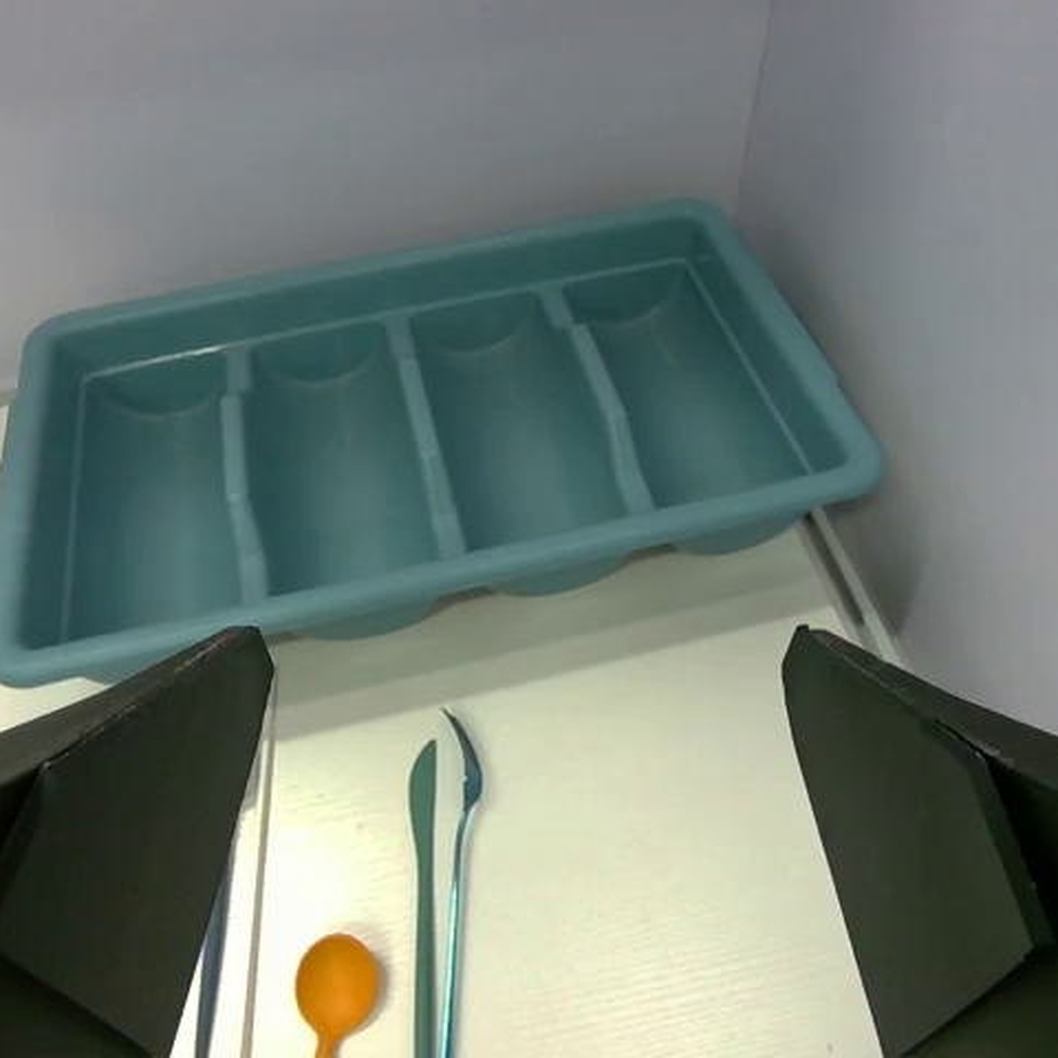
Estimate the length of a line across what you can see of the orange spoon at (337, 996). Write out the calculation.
Real size ≈ 3.9 cm
Endpoints: (296, 996), (375, 996)
Size in pixels = 375 - 296 = 79 px
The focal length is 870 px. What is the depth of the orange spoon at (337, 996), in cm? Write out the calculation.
Depth = focal length × real size / size in pixels = 870 × 3.9 / 79 = 42.9 cm
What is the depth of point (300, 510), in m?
0.594
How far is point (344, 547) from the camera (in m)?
0.578
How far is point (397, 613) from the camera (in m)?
0.525
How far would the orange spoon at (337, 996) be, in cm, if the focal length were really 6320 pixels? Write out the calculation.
Depth = focal length × real size / size in pixels = 6320 × 3.9 / 79 = 312.0 cm
